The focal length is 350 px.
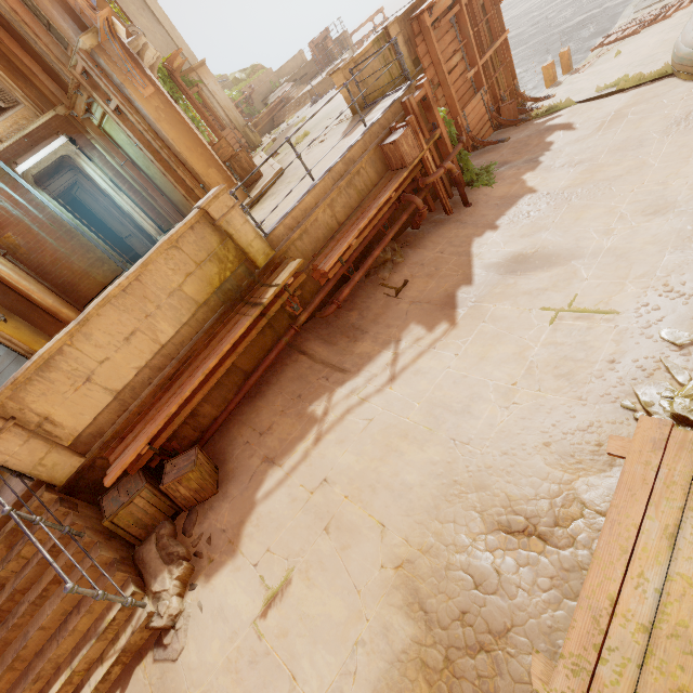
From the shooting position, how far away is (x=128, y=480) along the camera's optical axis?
17.9 ft

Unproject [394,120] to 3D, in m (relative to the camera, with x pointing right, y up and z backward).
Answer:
(1.17, 5.50, -8.44)

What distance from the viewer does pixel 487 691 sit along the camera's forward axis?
2740mm

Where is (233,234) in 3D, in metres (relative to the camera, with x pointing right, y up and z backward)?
(-2.07, 2.05, -6.33)

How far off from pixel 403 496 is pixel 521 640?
1723mm

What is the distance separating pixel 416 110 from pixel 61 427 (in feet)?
31.7

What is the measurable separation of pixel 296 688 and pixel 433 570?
174 cm

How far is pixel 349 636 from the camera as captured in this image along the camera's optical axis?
11.6 ft

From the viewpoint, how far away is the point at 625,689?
7.57 feet

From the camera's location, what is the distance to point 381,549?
3.97 metres

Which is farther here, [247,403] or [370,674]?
[247,403]

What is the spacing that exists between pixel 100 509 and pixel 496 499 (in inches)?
233

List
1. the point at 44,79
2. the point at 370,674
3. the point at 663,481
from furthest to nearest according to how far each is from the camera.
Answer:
the point at 44,79, the point at 370,674, the point at 663,481

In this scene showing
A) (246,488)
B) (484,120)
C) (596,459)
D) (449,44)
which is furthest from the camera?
(484,120)

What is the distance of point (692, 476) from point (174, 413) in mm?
6568

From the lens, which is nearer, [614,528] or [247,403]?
[614,528]

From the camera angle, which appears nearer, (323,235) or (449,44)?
(323,235)

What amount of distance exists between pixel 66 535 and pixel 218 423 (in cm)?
254

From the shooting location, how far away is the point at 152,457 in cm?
591

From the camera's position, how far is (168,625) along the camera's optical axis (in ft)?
13.5

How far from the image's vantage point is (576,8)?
30.1 metres

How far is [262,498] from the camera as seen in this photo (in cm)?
504

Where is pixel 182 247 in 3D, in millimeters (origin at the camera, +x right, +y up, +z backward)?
(-2800, 1691, -5914)
